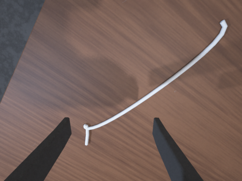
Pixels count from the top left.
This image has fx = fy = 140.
From the lens, the spot at <95, 119> is about 0.249 m away.
From the lens, the spot at <185, 111> is about 0.233 m away.
From the lens, the spot at <224, 8> is about 0.177 m away.
From the lens, the spot at <114, 85> is about 0.224 m away.
From the lens, the spot at <50, 54> is about 0.211 m away.
From the lens, the spot at <109, 165> is about 0.288 m away.
The depth of the spot at <218, 112> is 0.230 m.
